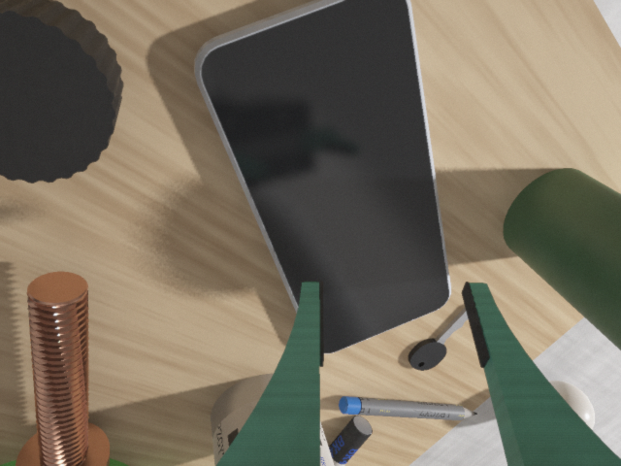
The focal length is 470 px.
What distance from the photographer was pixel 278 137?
0.557ft

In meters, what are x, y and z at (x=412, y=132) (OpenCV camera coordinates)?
(0.040, -0.039, 0.183)

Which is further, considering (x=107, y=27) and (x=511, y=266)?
(x=511, y=266)

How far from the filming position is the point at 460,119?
7.67 inches

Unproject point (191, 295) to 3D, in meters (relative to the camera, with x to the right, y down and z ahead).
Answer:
(-0.053, 0.028, 0.207)

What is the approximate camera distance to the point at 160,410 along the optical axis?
0.240 meters

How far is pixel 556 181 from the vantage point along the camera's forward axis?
0.708ft

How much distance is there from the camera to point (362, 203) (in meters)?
0.194

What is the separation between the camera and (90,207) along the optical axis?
0.174 meters

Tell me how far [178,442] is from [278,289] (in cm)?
11.2

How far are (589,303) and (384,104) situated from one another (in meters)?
0.113

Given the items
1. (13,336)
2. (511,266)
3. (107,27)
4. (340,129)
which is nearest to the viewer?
(107,27)

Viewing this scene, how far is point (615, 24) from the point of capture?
0.627ft

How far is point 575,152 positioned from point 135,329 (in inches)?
8.61

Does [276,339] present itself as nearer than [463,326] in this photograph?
Yes

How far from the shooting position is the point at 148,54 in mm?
152

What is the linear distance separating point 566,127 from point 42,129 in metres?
0.207
